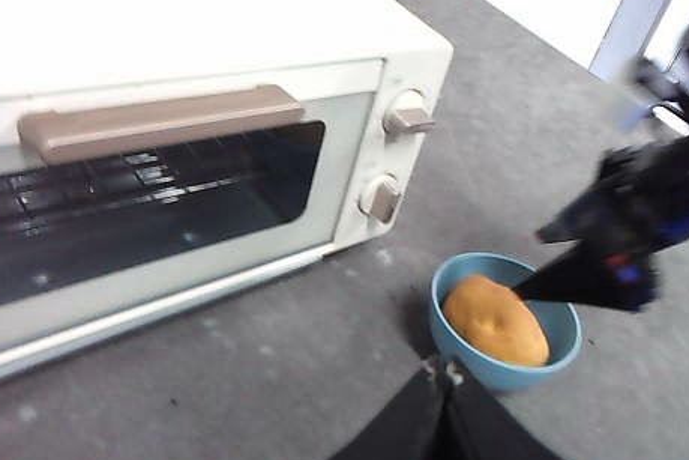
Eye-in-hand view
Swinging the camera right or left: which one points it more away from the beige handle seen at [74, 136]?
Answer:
Right
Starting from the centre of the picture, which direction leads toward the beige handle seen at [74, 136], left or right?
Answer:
Left
